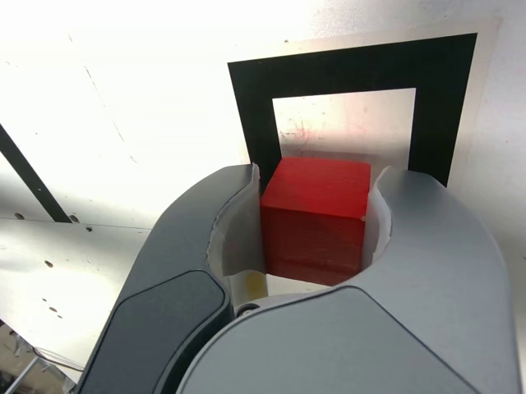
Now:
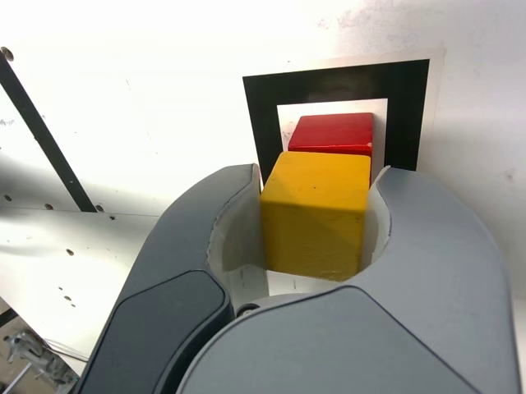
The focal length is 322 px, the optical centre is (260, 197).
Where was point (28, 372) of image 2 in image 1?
[35, 364]
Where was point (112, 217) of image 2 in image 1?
[88, 229]
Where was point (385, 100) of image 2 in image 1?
[413, 91]
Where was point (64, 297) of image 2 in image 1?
[49, 308]
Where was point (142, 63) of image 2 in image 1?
[103, 48]
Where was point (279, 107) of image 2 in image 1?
[274, 100]
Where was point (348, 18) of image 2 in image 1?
out of view
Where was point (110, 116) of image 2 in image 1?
[73, 115]
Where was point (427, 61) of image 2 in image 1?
[474, 35]
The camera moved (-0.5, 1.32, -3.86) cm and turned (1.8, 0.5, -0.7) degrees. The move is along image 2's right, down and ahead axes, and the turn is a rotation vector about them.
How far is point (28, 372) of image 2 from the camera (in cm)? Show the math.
Match in image 1: (35, 364)
Lens distortion: small
With the camera's turn undone = (35, 364) rotated by (-1.8, -0.5, 0.7) degrees = (25, 375)
Shift in x = 25 − 28 = -3 px, too small to triangulate
Estimated depth ≈ 316.6 cm
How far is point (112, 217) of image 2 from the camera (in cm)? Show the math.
Match in image 1: (88, 229)
Lens distortion: small
With the camera's turn undone = (88, 229) rotated by (-1.8, -0.5, 0.7) degrees = (83, 237)
Shift in x = 83 − 112 = -29 px
Pixels from centre = 83 − 260 = -177 px
Depth = (focal length × move right − pixels from centre × move ahead) / shift = (322 × (-0.5) − (-177) × (-3.86)) / (-29) = (-161 − 683.22) / (-29) = -844.22 / (-29) = 29.1 cm
